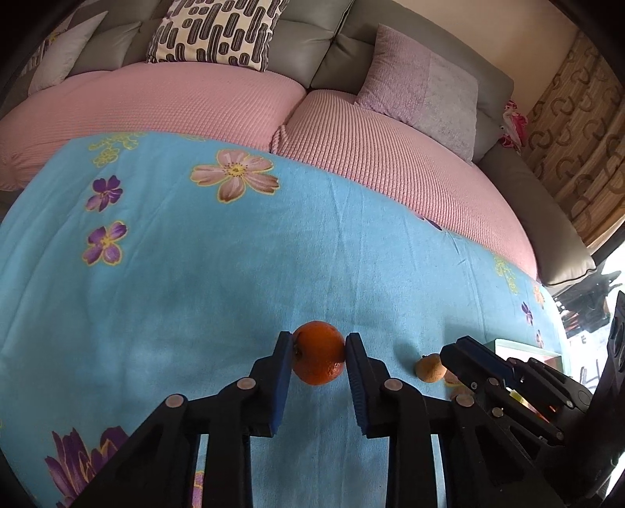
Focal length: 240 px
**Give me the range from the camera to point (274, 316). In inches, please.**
The depth of point (274, 316) is 6 in.

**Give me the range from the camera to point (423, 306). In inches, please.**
The depth of point (423, 306) is 8 in.

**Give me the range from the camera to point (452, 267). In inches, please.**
The depth of point (452, 267) is 10 in.

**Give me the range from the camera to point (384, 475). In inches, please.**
The depth of point (384, 475) is 5 in.

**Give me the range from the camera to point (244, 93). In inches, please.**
The depth of point (244, 93) is 14 in.

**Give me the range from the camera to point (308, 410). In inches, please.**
The depth of point (308, 410) is 5 in.

